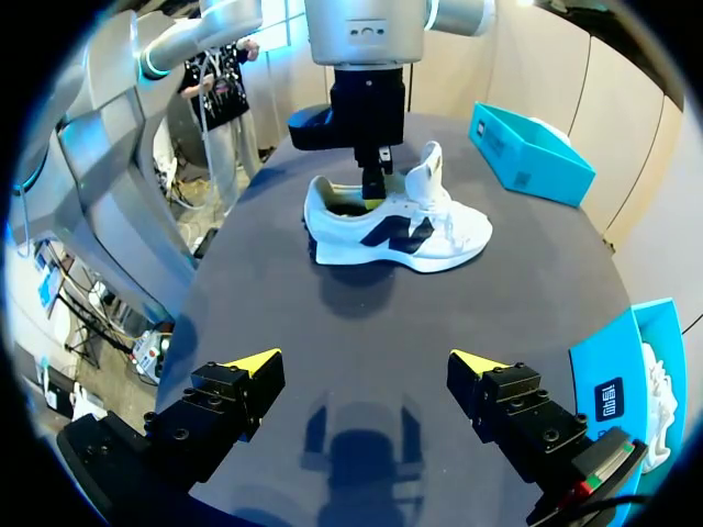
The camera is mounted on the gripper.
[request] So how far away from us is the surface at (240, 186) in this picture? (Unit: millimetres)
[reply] About 1631 mm.
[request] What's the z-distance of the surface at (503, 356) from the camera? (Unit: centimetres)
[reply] About 25.7 cm.
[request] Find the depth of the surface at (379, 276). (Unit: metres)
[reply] About 0.335 m.
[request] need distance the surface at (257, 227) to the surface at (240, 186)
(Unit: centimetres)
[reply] About 161.7 cm.
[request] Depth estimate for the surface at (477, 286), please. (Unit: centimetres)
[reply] About 32.3 cm.
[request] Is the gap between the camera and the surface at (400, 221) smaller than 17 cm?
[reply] No.
